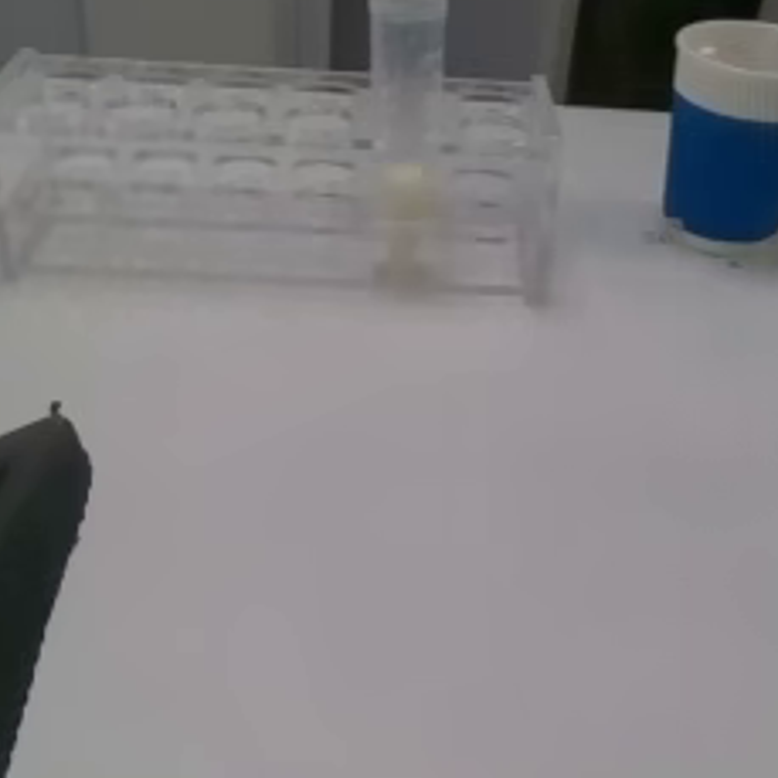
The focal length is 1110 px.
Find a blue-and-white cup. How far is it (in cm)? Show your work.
Pixel: (755, 79)
Edge pixels: (746, 245), (764, 25)
Size in pixels = √((764 - 746)² + (245 - 25)²) = 221 px
True size ≈ 10.1 cm
Distance from the camera = focal length · true size / size in pixels = 1110 · 10.1 / 221 = 50.7 cm
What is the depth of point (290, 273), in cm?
49.0
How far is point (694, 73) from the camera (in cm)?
49.4
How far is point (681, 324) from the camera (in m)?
0.482
